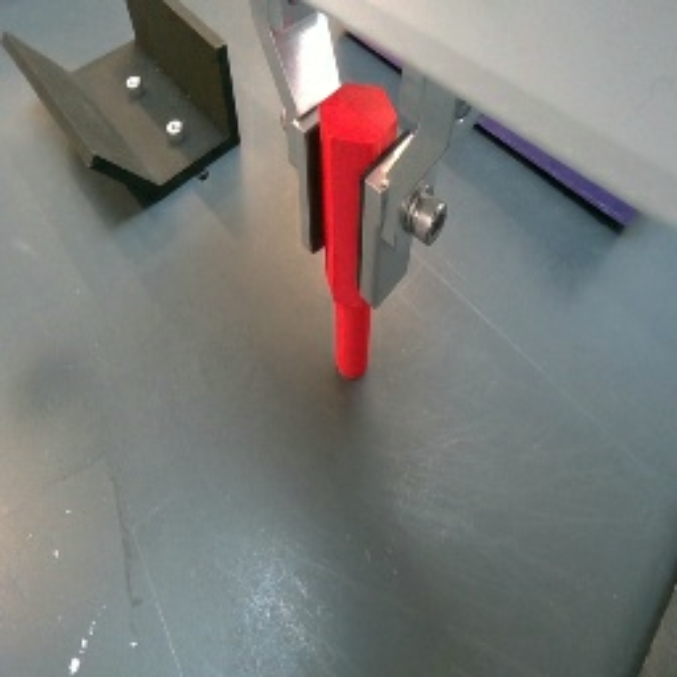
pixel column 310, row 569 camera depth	15.9 cm.
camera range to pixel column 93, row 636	14.9 cm.
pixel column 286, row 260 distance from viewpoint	22.3 cm.
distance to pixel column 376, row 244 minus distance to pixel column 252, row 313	-7.6 cm.
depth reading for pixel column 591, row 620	15.2 cm.
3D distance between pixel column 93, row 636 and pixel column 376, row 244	14.6 cm.
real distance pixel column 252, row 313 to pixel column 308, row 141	8.9 cm.
